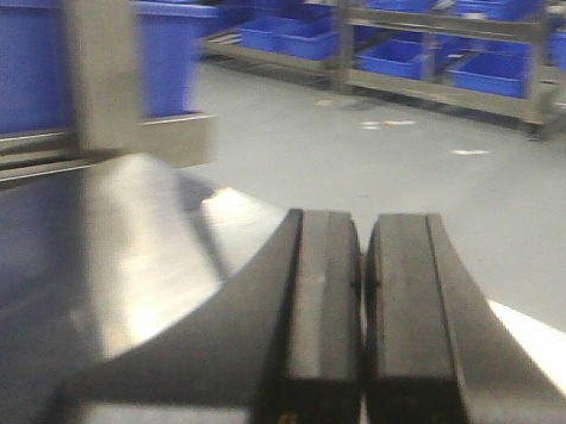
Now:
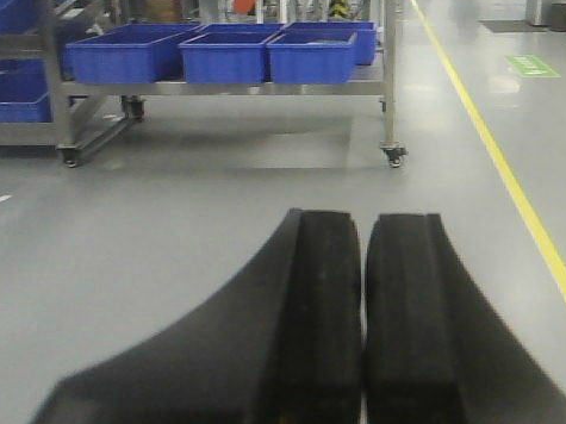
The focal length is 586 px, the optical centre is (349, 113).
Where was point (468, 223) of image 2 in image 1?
[477, 222]
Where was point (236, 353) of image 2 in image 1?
on the gripper
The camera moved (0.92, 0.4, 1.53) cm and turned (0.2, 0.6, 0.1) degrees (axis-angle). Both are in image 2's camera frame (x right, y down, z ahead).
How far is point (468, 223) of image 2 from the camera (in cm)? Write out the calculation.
In image 1: (477, 222)
Lens distortion: small
Corrected for the turn = (477, 222) rotated by (-0.2, -0.6, -0.1) degrees = (471, 224)
Shift in x = 471 − 468 = 3 px, too small to triangulate
Estimated depth ≈ 204.5 cm
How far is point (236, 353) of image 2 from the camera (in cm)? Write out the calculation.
In image 1: it moves with the camera, so can't triangulate
Estimated depth ≈ 6.8 cm
